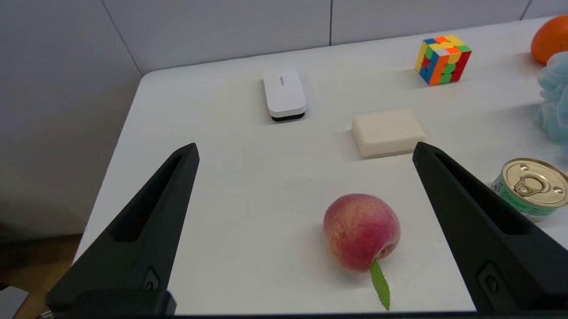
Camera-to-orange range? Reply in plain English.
I'd say 45.7 cm.

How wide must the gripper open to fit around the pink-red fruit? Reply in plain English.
About 7.2 cm, judging by the image.

